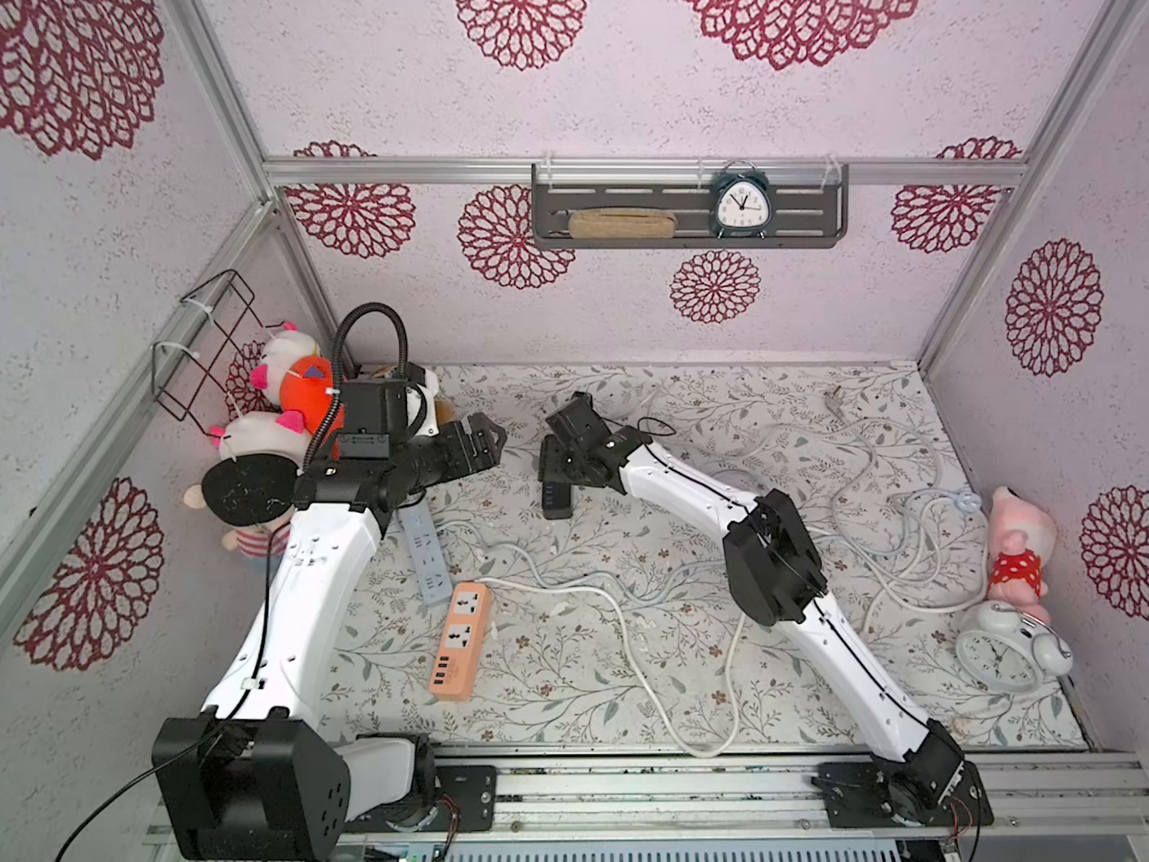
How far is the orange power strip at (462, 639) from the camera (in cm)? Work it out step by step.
Physical span ~ 15.7 cm
Endpoints: (449, 696), (474, 582)
Span in pixels = sqrt((474 - 449)**2 + (696 - 582)**2) = 117 px
Focal length ~ 610 px
Depth = focal length * physical span / span in pixels = 610 * 15.7 / 117 = 81.9 cm
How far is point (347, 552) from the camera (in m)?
0.49
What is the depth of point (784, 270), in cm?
112.1
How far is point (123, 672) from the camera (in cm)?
70.6
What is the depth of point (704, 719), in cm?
82.0
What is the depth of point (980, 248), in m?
1.06
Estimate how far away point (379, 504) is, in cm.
55.6
